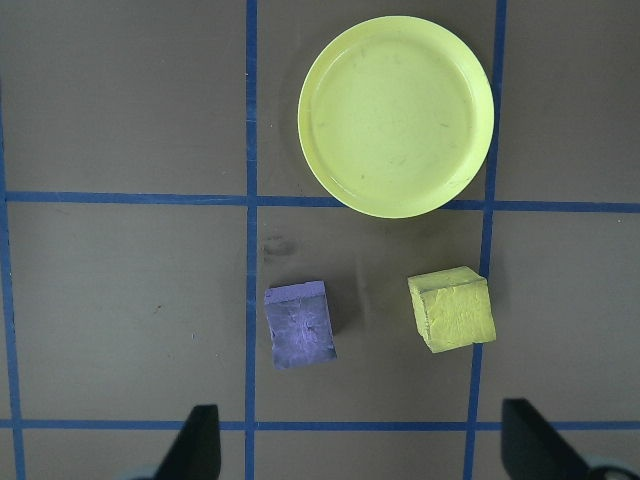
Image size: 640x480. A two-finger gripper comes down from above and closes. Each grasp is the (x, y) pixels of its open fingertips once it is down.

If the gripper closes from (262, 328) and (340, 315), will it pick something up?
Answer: Yes

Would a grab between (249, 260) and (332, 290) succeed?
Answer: No

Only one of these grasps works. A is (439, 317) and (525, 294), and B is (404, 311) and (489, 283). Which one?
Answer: B

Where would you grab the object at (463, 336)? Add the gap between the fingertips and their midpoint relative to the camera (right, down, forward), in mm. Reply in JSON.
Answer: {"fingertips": [[403, 302], [492, 307]], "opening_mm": 87, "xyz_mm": [120, 63, 447]}

